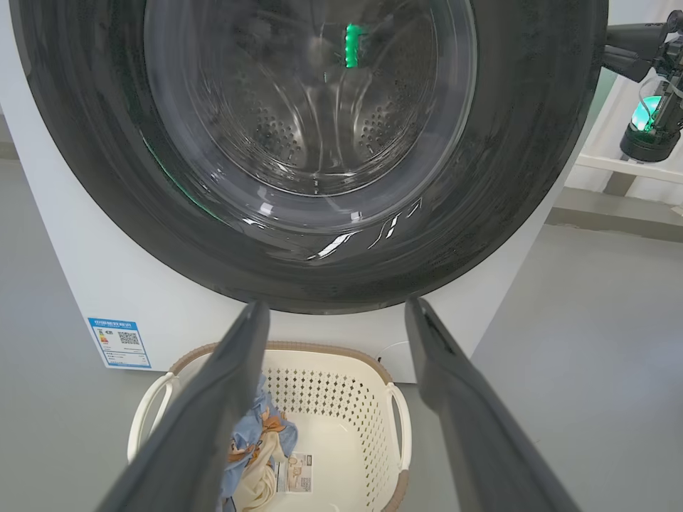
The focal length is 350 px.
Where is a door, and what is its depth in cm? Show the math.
Location: (519, 178)
Opposite edges: (63, 157), (567, 157)
Size in pixels = 567 − 63 = 504 px
Actual size ≈ 44.7 cm
Distance from the camera = focal length × actual size / size in pixels = 350 × 44.7 / 504 = 31.0 cm
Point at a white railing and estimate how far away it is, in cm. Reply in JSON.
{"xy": [675, 182], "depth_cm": 120.4}
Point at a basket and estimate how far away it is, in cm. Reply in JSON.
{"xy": [348, 384], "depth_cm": 48.9}
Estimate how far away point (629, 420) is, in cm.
58.5
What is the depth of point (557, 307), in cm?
81.8
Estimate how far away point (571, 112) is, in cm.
27.7
